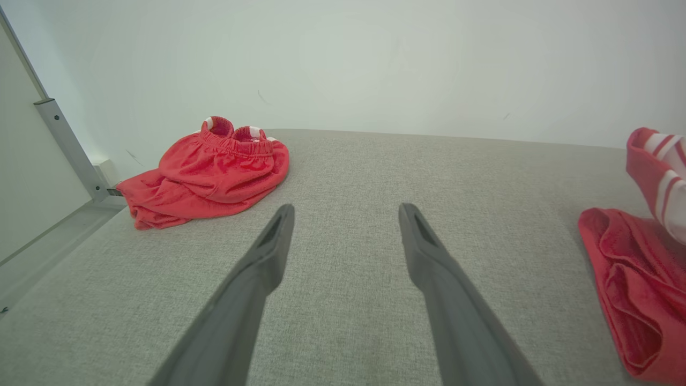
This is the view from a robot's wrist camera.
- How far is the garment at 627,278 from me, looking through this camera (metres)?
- Its depth is about 0.18m.
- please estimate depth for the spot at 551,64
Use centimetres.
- 51cm or so.
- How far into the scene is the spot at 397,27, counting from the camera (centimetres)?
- 52cm from the camera.
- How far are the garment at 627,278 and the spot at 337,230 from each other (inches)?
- I'd say 9in.
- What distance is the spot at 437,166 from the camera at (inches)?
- Around 13in.
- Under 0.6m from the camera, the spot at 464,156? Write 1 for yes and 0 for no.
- 1
